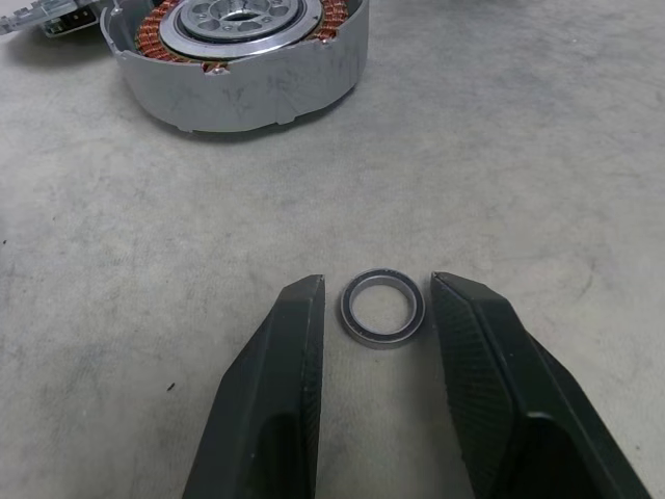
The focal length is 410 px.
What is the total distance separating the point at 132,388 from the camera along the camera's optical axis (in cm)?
9.4

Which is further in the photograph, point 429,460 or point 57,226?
point 57,226

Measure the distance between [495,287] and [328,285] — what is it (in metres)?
0.042

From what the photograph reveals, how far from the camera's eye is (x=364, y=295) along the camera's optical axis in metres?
0.104

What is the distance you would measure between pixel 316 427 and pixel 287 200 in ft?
0.220

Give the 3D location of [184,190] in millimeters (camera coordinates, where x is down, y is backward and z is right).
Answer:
(-20, -129, -47)

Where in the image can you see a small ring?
(383, 309)

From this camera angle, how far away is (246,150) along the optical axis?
139mm

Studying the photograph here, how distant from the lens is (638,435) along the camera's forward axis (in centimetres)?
8.3

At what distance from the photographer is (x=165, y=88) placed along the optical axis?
0.126m

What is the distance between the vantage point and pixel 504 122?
141mm

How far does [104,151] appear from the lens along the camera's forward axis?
14.3 centimetres

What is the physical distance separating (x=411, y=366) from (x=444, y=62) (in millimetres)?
127

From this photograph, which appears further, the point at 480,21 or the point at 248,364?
the point at 480,21

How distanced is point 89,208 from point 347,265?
0.274 feet

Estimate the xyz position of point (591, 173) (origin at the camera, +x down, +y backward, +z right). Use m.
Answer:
(-0.025, -0.126, 0.080)

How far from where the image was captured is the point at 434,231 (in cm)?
11.5

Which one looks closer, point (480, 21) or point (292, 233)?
point (292, 233)
